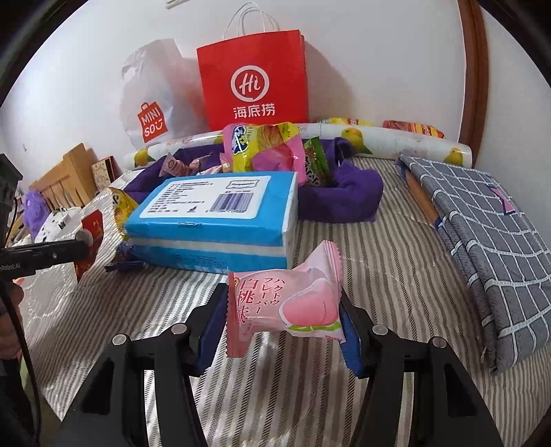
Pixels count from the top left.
Q: I need the actual distance from the red Haidilao paper bag at [253, 83] to the pink peach-flavour packet at [286, 303], not the on-screen one. Answer in centimeters. Use a full sentence.
A: Between the red Haidilao paper bag at [253, 83] and the pink peach-flavour packet at [286, 303], the distance is 43.5 cm.
Q: Tell me how far into the scene the surface at [411, 198] sits, measured from the camera. Answer in centimeters. Tell me briefly.
A: The surface at [411, 198] is at a depth of 25.7 cm.
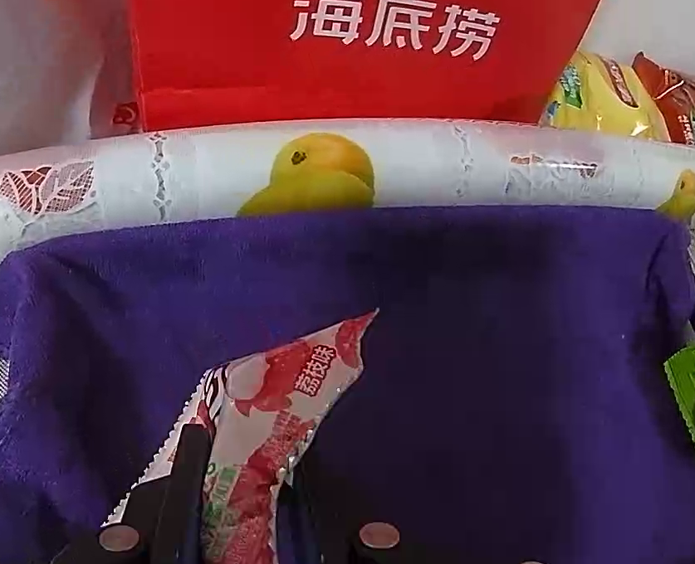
Q: I need the actual distance from the red packet at [278, 406] to the surface at [469, 138], not the on-screen one. Answer in centimeters. Use a full sentence.
A: Between the red packet at [278, 406] and the surface at [469, 138], the distance is 15.4 cm.
Q: Tell me how far into the scene the red packet at [278, 406] sits, measured from the camera. Answer in centimeters. Use a full sentence.
A: The red packet at [278, 406] is at a depth of 10.2 cm.
